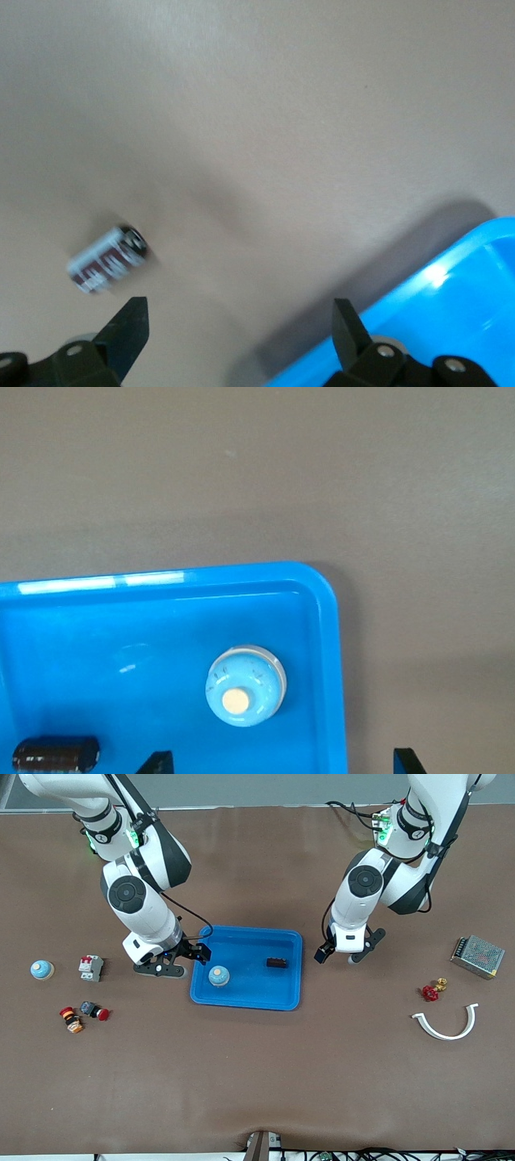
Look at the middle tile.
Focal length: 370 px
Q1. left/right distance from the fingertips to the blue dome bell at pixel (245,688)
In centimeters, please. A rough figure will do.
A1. 3 cm left.

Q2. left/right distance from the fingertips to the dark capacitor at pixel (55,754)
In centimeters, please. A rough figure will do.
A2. 20 cm left.

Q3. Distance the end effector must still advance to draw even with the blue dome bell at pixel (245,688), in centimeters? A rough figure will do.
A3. About 11 cm.

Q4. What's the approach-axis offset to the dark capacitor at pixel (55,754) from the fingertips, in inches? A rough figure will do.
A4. About 6 in.

